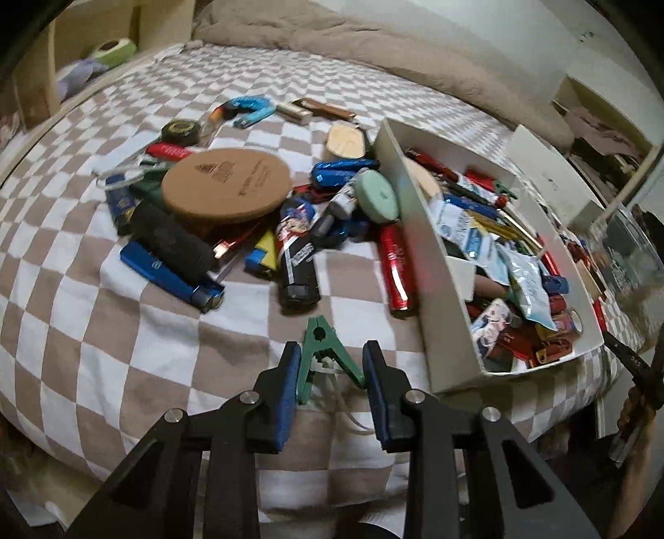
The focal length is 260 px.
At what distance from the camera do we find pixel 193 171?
154 mm

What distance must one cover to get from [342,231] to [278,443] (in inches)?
6.08

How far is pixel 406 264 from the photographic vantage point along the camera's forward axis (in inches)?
7.58

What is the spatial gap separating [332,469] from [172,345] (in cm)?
11.1

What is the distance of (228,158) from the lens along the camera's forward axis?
173mm

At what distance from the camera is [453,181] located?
29.6 cm

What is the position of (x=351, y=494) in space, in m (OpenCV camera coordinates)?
(0.013, 0.123, 0.112)

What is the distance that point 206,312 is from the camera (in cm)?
13.3

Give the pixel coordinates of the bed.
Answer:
[83, 331]

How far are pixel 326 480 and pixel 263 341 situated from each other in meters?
0.09

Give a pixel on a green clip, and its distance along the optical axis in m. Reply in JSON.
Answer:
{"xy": [321, 352], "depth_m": 0.119}

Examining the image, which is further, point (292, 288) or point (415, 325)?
point (415, 325)

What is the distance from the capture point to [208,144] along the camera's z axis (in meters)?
0.23

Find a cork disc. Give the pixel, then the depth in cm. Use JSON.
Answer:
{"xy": [226, 184], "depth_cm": 15.4}

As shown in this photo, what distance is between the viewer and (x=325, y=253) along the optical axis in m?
0.19

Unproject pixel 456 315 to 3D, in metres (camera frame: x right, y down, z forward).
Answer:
(0.073, 0.018, 0.134)

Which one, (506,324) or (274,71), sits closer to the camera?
(506,324)

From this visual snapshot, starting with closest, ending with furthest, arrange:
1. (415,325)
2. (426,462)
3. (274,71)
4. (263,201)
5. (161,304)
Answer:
(426,462)
(161,304)
(263,201)
(415,325)
(274,71)

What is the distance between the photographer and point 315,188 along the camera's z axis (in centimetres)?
22.6

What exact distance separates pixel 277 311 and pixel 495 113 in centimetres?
127.5
